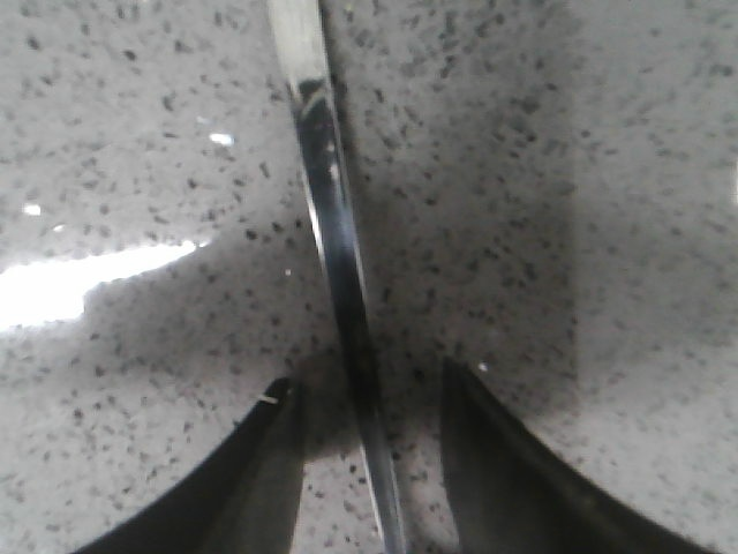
Q: What's the depth of the spot at pixel (187, 66) in this frame? Reply in plain English.
A: Measured from the camera, the spot at pixel (187, 66) is 106 mm away.
Q: The spot at pixel (588, 195) is how far from the spot at pixel (187, 66)? Reply in plain English.
A: The spot at pixel (588, 195) lies at a distance from the spot at pixel (187, 66) of about 85 mm.
Q: Checking: how far is the spot at pixel (118, 54) from my camera right now? Reply in plain English.
A: The distance between the lens and the spot at pixel (118, 54) is 104 mm.
Q: Let me check the distance from the spot at pixel (235, 179) to the spot at pixel (190, 197). Reply in plain English.
A: Measured in 3D, the distance from the spot at pixel (235, 179) to the spot at pixel (190, 197) is 10 mm.
